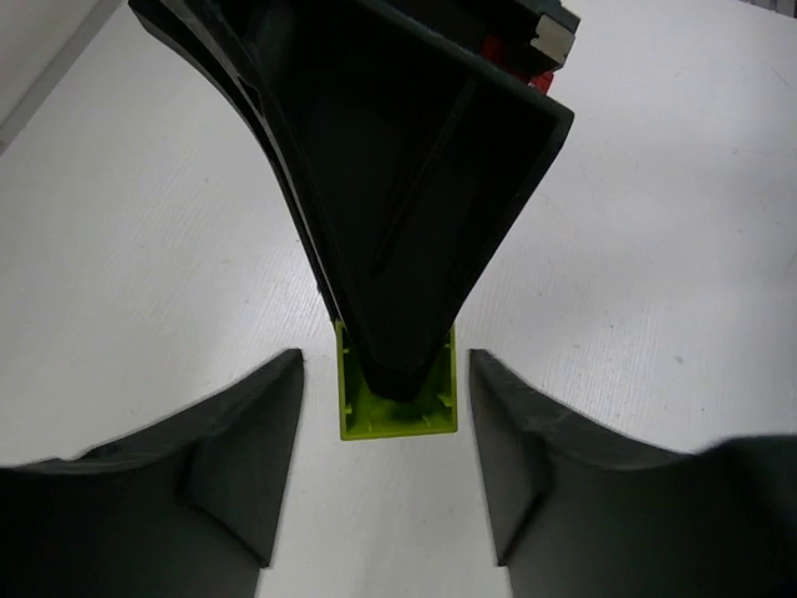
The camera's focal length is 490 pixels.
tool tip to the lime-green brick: 23 mm
